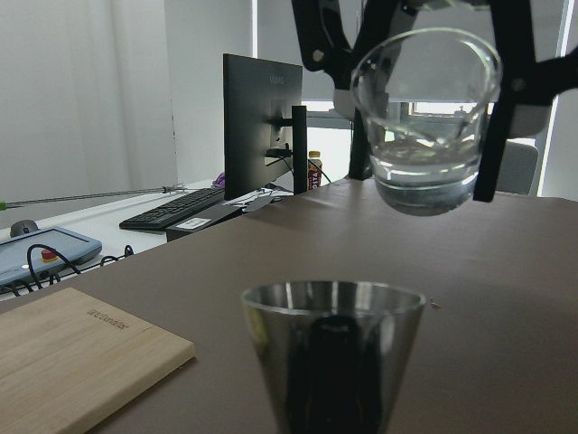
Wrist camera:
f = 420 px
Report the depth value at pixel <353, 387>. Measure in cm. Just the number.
15.0
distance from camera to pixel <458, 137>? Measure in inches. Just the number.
5.6
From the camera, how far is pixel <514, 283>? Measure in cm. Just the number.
62.5
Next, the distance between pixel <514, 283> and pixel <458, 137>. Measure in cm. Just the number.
57.0
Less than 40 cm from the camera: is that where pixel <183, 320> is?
no
